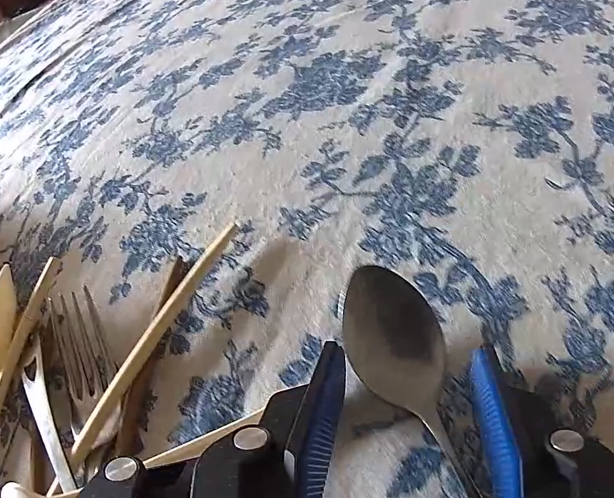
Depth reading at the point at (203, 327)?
about 6.0 inches

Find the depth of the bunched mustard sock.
no bunched mustard sock in this image

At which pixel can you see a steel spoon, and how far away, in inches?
(394, 331), 5.1 inches

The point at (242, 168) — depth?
about 7.8 inches

